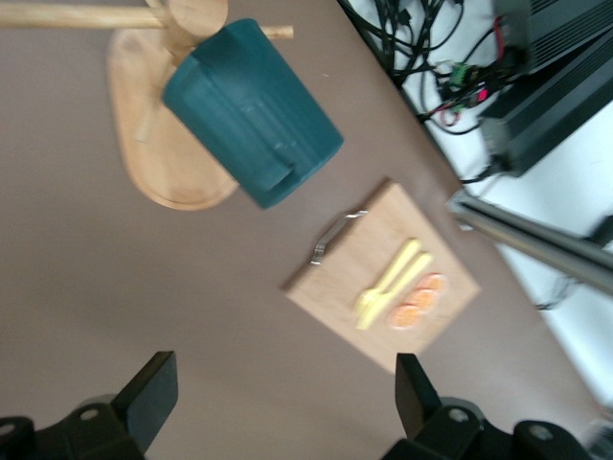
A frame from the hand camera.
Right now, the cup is 14 cm from the gripper tips.
